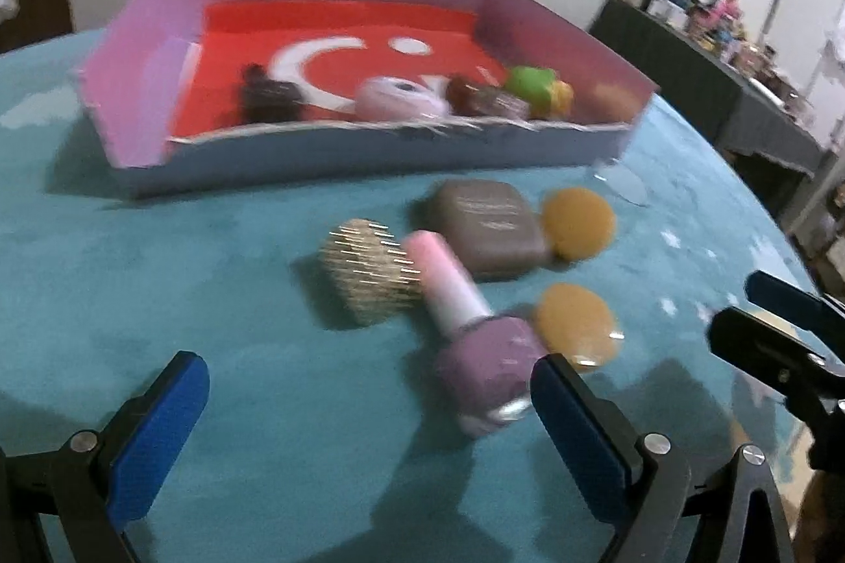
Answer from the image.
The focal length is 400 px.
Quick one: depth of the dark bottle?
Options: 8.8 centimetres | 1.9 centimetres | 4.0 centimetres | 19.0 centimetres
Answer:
19.0 centimetres
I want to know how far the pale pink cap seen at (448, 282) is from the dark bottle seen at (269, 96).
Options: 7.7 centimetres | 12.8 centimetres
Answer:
12.8 centimetres
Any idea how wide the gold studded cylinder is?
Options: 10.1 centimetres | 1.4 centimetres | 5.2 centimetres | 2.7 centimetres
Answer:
2.7 centimetres
